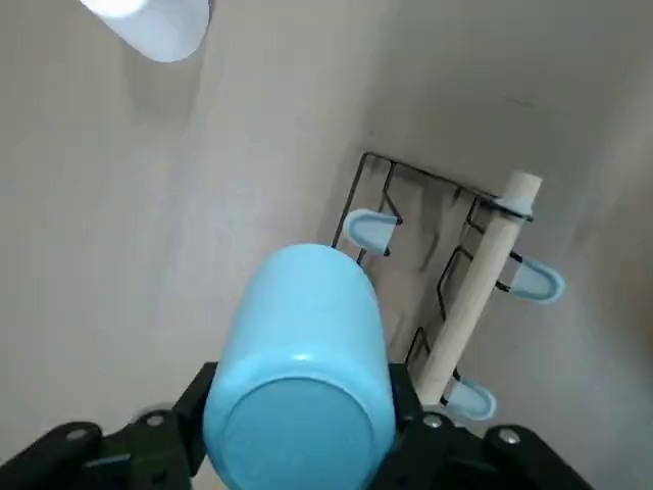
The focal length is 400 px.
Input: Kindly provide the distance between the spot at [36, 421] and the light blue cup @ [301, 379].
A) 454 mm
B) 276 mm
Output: A) 454 mm
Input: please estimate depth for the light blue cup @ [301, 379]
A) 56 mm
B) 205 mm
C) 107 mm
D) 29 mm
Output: C) 107 mm
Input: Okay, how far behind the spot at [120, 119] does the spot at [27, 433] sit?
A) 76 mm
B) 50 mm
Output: A) 76 mm
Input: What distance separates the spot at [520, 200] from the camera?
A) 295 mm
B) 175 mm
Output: B) 175 mm
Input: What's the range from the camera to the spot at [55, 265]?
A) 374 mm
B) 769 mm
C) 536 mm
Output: A) 374 mm
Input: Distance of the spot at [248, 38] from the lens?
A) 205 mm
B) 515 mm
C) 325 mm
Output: C) 325 mm
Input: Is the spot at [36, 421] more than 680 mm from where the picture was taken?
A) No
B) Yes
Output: A) No
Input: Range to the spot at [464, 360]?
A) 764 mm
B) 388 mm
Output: B) 388 mm
